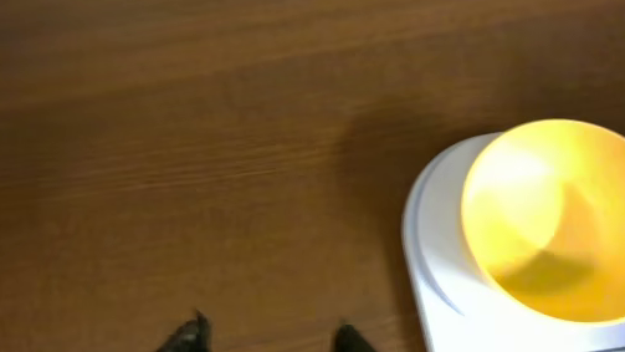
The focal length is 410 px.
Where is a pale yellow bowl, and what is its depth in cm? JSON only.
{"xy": [567, 202], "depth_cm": 27.0}
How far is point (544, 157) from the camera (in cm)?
26.2
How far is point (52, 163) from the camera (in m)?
0.358
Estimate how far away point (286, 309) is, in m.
0.310
